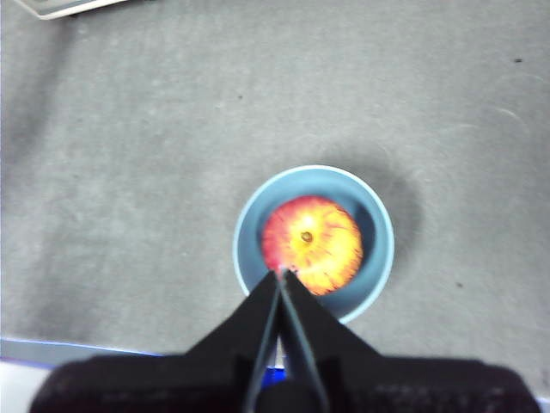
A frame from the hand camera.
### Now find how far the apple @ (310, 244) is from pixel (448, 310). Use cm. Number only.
11.8

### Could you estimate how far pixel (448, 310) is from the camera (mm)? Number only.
292

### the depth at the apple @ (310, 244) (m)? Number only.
0.274

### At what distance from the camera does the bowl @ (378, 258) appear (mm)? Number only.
286

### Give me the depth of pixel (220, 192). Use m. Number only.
0.384

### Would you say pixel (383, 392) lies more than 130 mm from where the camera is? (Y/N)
N.

